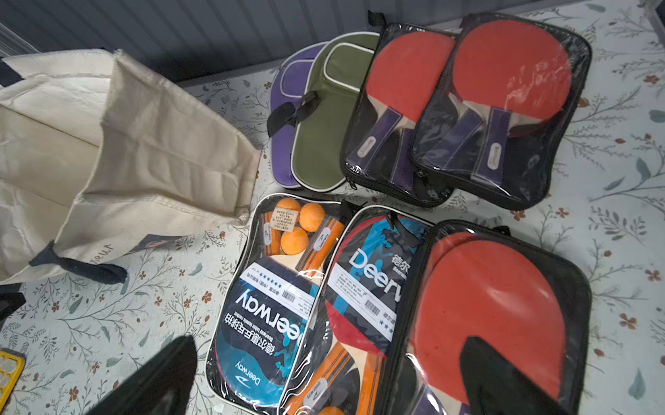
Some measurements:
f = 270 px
farther-by the point at 317,186 vs the point at 383,260: 73 millimetres
which nearer the point at 456,138 or the point at 56,284: the point at 456,138
true distance the point at 257,376 to the point at 330,331: 111 millimetres
the point at 456,138 distance from the point at 383,260: 179 millimetres
depth reading for the point at 257,376: 342 millimetres
the point at 452,312 depth value: 283 millimetres
the point at 330,331 depth (from camera): 318 millimetres
